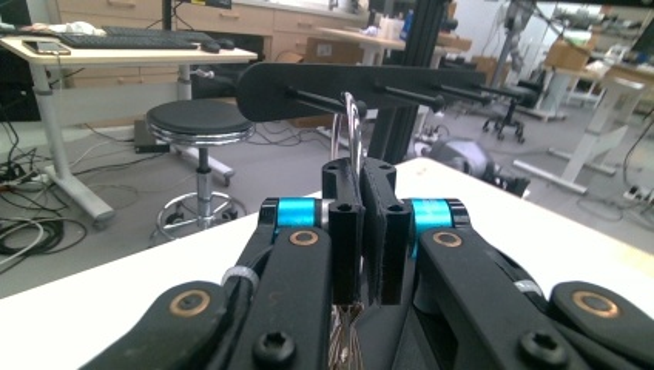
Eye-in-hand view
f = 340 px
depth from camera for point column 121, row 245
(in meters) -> 1.203m.
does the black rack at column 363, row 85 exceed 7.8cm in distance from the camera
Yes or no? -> Yes.
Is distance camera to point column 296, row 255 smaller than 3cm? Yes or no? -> No.
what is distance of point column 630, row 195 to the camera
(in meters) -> 2.229m.
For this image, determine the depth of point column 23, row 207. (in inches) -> 51.1in.
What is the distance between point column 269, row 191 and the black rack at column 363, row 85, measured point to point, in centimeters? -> 155.2cm.
